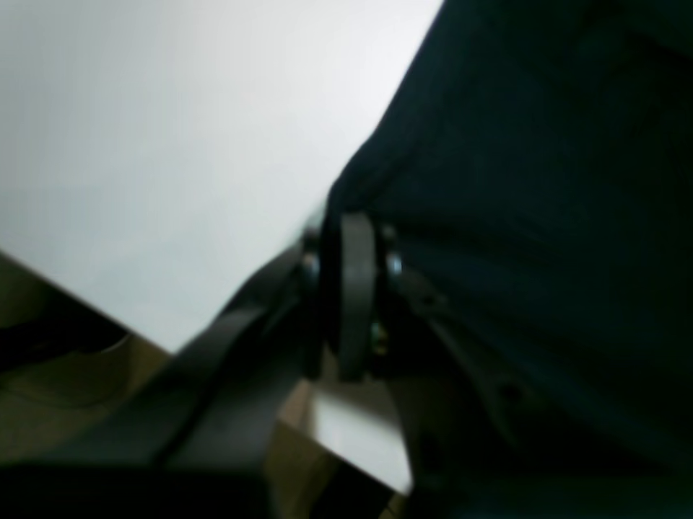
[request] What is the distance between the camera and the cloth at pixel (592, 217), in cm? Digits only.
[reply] 15.8
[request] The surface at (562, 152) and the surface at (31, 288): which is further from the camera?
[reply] surface at (31, 288)
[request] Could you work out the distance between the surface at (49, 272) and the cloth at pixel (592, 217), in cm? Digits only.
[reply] 22.3
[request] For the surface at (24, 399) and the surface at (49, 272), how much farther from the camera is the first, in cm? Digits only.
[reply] 66.6
